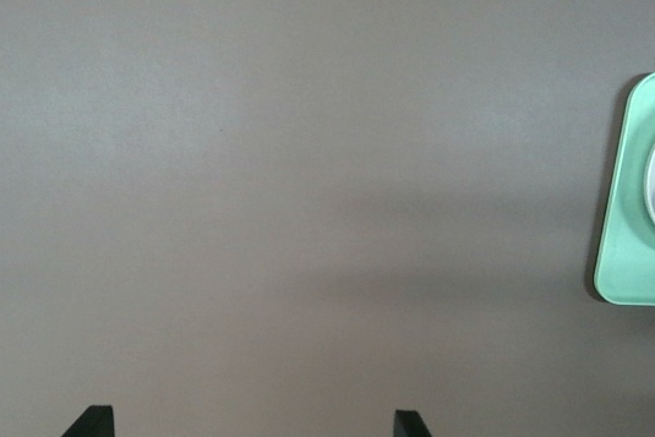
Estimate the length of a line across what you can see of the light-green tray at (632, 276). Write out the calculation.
Actual span ≈ 24.9 cm
Edges: (632, 88), (632, 304)
Span in the image = 304 - 88 = 216 px
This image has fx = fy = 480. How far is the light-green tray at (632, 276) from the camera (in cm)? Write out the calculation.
Depth = focal length · actual span / span in the image = 480 · 24.9 / 216 = 55.3 cm
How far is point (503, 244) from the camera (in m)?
0.556
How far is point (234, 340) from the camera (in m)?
0.575
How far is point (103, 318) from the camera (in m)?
0.567
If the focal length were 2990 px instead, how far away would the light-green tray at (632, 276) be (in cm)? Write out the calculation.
Depth = focal length · actual span / span in the image = 2990 · 24.9 / 216 = 344.7 cm
